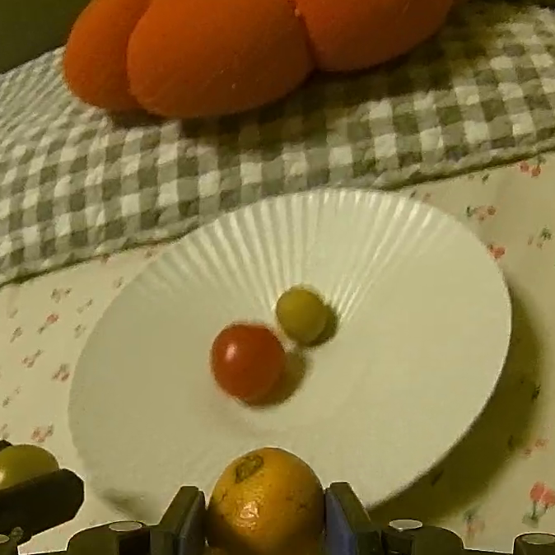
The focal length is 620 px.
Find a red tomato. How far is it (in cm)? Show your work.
Position in the image: (248, 360)
Edge pixels: (248, 324), (248, 402)
Apparent size = 402 - 324 = 78 px
Real size: about 3.7 cm
Distance = focal length * real size / apparent size = 620 * 3.7 / 78 = 29.4 cm
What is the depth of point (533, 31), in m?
0.397
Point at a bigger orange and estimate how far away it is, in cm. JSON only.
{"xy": [266, 505], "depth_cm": 12.6}
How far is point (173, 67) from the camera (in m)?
0.369
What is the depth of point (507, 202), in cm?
33.1
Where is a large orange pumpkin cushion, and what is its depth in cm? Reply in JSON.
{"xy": [230, 30], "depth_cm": 35.1}
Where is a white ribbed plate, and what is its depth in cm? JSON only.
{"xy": [412, 360], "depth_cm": 27.2}
